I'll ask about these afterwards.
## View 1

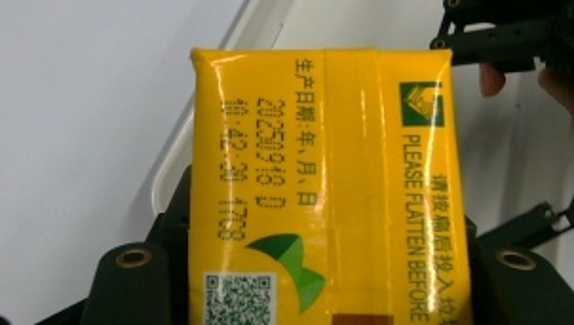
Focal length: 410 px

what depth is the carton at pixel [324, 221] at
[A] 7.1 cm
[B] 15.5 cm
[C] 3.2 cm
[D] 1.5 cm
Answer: A
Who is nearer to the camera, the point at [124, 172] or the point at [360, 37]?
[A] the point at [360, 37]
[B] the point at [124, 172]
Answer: B
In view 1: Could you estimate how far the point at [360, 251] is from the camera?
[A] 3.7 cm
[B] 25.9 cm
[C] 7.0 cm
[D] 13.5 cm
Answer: C
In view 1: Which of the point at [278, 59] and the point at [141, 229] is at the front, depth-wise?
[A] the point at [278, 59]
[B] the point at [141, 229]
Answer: A
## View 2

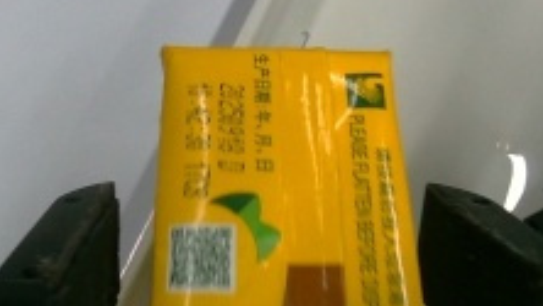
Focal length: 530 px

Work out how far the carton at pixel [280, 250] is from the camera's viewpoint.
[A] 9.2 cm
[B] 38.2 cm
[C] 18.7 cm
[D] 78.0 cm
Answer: A
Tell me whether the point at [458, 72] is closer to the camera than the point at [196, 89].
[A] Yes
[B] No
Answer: B
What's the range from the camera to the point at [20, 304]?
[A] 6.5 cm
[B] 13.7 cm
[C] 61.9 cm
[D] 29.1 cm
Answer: A
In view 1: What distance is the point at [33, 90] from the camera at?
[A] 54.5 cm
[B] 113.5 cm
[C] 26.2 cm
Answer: C
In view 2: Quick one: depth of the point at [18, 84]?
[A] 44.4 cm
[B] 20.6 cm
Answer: B
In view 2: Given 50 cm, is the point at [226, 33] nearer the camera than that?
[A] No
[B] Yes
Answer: B
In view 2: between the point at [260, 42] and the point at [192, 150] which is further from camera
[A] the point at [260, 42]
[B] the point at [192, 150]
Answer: A
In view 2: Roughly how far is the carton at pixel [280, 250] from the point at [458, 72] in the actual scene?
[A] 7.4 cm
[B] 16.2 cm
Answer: B
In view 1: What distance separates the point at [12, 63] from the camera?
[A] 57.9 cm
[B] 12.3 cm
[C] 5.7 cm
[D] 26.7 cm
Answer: D
